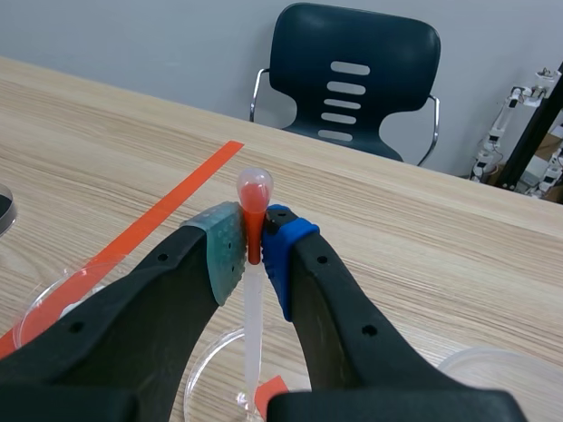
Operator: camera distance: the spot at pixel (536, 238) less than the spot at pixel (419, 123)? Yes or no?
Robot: yes
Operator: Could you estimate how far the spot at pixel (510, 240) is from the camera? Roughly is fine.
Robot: Approximately 34 centimeters.
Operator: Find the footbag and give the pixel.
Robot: I can't tell, because I don't see any footbag.
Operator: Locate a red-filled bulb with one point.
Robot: (255, 188)
